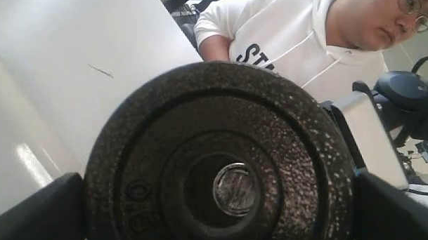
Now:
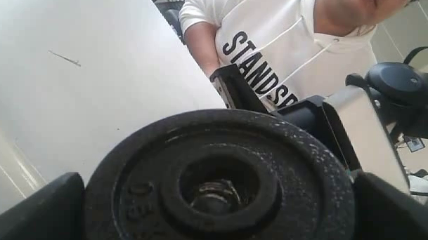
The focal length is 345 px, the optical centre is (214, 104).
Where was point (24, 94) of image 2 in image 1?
[67, 102]
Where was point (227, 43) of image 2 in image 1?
[240, 55]
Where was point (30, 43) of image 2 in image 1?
[70, 56]
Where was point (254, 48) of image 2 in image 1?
[266, 59]
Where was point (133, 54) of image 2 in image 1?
[156, 66]
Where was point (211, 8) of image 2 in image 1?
[225, 22]
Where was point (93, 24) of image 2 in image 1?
[121, 39]
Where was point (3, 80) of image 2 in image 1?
[49, 89]
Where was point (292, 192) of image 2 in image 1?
moved
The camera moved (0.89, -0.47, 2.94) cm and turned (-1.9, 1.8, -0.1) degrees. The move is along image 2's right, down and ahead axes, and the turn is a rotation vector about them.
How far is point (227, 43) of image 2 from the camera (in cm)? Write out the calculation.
Match in image 1: (240, 55)
Lens distortion: small
Corrected for the turn = (240, 55) rotated by (1.9, -1.8, 0.1) degrees = (229, 43)
Disparity in x = 229 - 227 = 2 px, too small to triangulate
Depth by eye ~ 84.5 cm
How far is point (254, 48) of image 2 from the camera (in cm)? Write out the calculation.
Match in image 1: (266, 59)
Lens distortion: small
Corrected for the turn = (266, 59) rotated by (1.9, -1.8, 0.1) degrees = (255, 48)
Disparity in x = 255 - 254 = 1 px, too small to triangulate
Depth by eye ~ 80.6 cm
